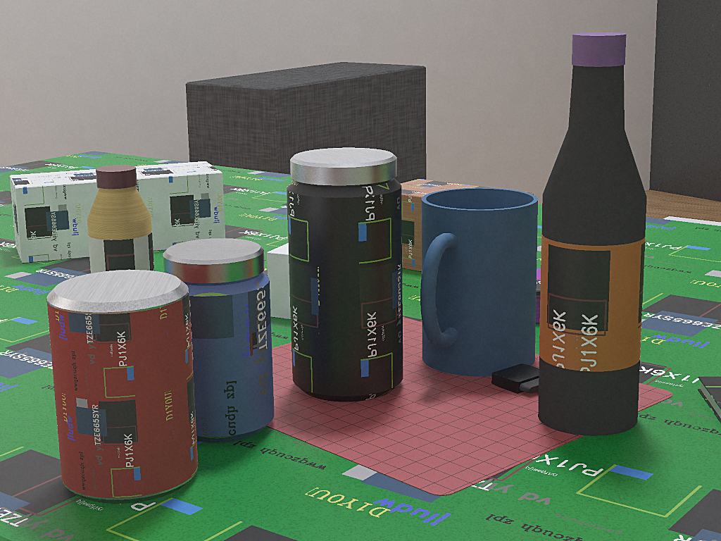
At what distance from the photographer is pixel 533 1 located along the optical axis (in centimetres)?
407.9

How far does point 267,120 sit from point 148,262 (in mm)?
1723

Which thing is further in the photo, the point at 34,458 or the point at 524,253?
the point at 524,253

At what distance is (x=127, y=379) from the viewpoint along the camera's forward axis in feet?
2.082

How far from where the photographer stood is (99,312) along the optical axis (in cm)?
62.5

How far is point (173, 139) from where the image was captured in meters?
3.338

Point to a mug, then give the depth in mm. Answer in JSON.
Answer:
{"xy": [478, 280], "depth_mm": 821}

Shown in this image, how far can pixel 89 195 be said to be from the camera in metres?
1.174

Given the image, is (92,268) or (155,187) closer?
(92,268)

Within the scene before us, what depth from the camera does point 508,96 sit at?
409.0 cm

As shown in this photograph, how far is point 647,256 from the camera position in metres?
1.157

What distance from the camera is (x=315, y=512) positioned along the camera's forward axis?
0.641 metres

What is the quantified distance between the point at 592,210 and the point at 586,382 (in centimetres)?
10.2

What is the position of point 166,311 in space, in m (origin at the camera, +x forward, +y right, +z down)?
(0.639, -0.100, 0.021)

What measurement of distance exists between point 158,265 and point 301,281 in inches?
15.71

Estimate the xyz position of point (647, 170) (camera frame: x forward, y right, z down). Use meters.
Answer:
(4.607, 1.062, -0.371)

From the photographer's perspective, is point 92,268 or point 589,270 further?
point 92,268

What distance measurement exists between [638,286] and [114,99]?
2648mm

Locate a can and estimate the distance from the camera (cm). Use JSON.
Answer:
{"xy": [123, 384], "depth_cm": 63.5}
